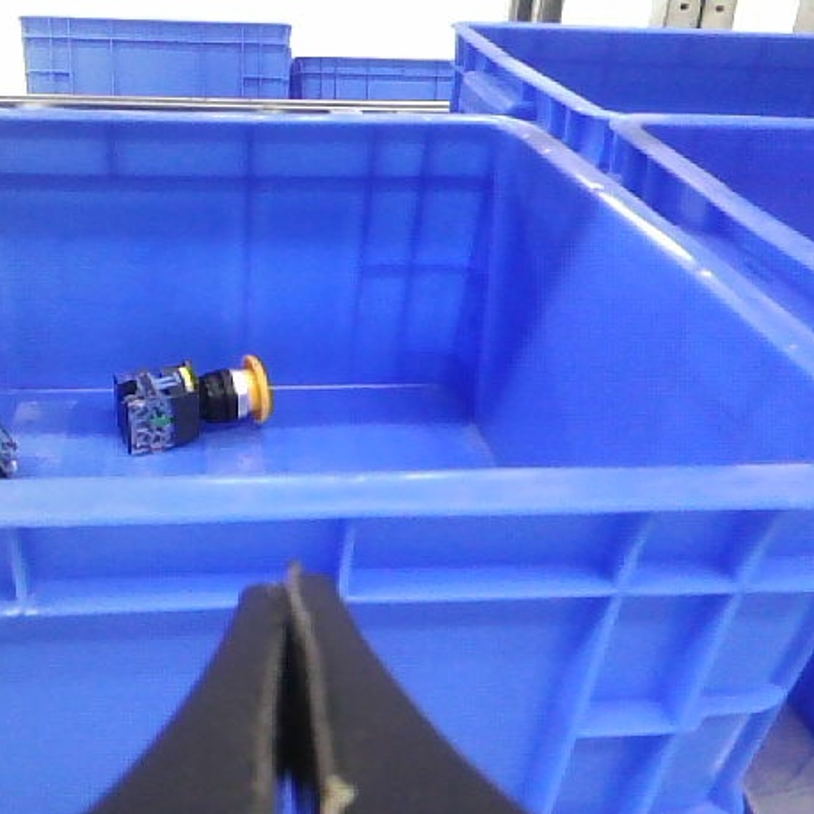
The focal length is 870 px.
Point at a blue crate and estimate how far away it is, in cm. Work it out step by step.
Position in the image: (73, 54)
Opposite edges: (26, 55), (289, 61)
Size in the image = sqrt((289 - 26)^2 + (61 - 55)^2) = 263 px
True size ≈ 35.0 cm
Distance = focal length * true size / size in the image = 870 * 35.0 / 263 = 115.8 cm
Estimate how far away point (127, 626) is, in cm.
19.4
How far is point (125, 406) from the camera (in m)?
0.436
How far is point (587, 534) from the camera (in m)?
0.191
